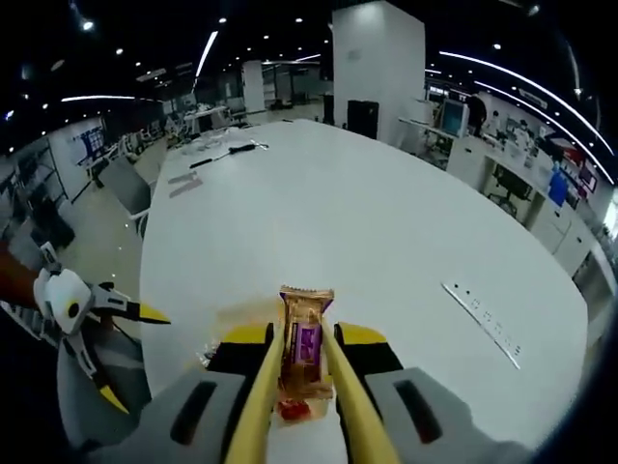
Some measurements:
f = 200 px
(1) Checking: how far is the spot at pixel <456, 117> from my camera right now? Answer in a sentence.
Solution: It's about 55.6 in away.
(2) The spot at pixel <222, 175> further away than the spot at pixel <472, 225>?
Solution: Yes.
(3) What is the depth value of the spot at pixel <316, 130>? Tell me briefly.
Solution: 48.8 in or so.
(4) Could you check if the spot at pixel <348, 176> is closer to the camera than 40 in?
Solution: Yes.
